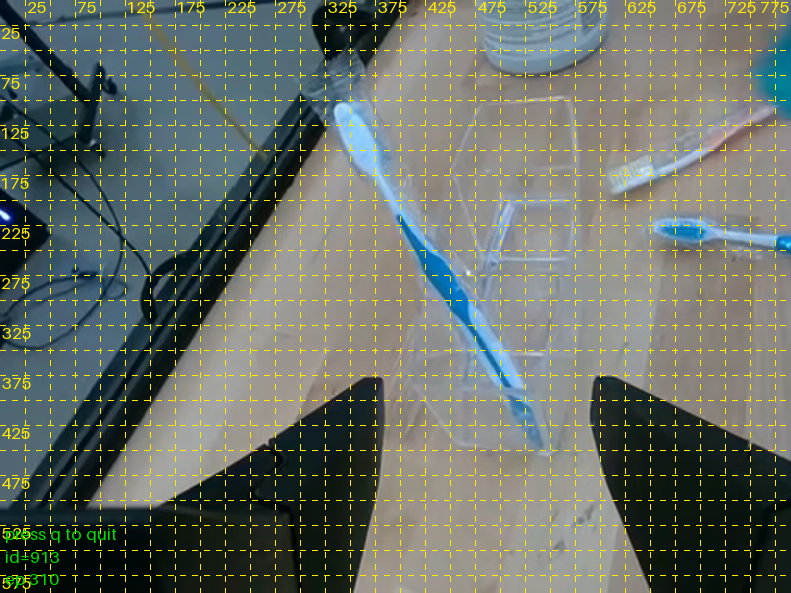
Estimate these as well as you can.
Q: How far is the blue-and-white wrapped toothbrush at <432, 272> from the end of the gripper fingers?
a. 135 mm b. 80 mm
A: a
